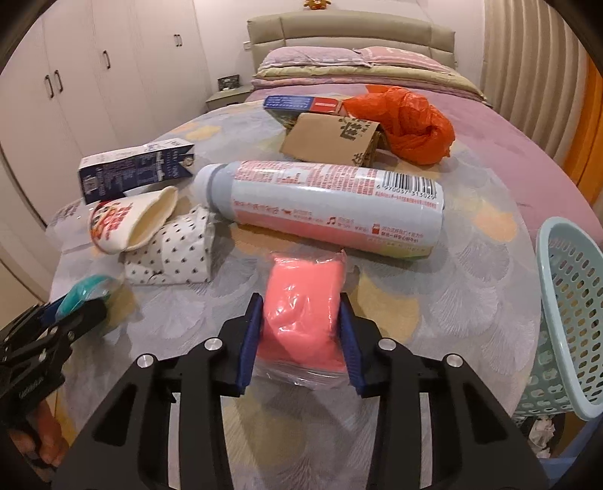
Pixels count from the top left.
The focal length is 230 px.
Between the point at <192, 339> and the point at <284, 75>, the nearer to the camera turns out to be the point at <192, 339>.
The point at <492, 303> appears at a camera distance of 11.2 cm.
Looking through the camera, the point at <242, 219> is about 15.8 cm away.
